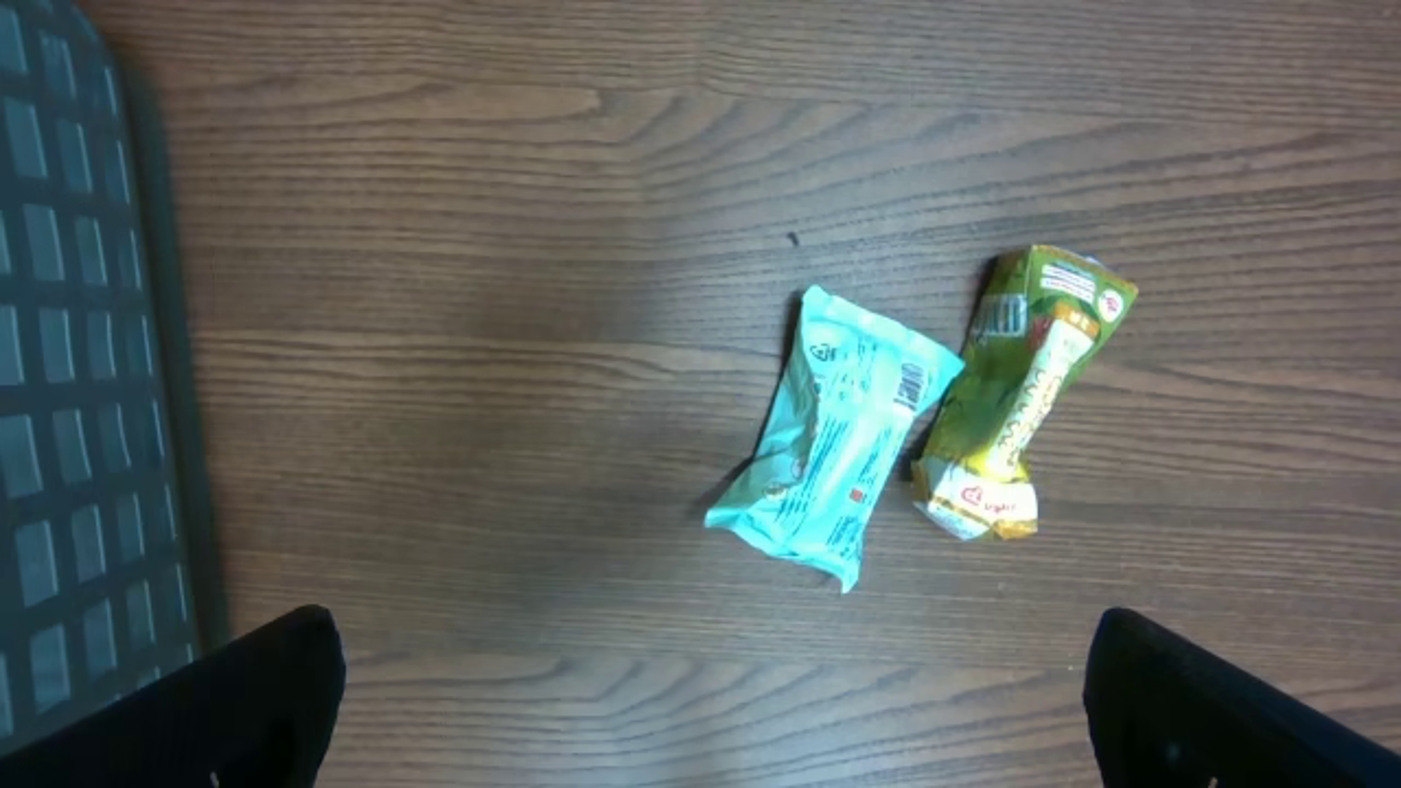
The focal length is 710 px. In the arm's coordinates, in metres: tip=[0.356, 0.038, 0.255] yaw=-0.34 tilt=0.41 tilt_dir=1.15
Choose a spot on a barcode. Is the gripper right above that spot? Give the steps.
Barcode: at (911, 373)
Spot straight below the gripper: (683, 436)
Offset right in the image ≈ 0.105 m
Offset up in the image ≈ 0.034 m
Image right, in the arm's axes = (cos(yaw), sin(yaw)) = (cos(-0.34), sin(-0.34)) = (0.943, -0.333)
Image up, in the arm's axes = (-sin(yaw), cos(yaw)) = (0.333, 0.943)
Move = offset right · image right + offset up · image up = 0.105 · (0.943, -0.333) + 0.034 · (0.333, 0.943) = (0.110, -0.003) m
Goal = tip + move = (0.356, 0.038) + (0.110, -0.003) = (0.466, 0.035) m
Distance to move = √(0.110² + (-0.003)²) = 0.110 m
Lined up (within 0.02 m)? 0.110 ≥ 0.02, so no
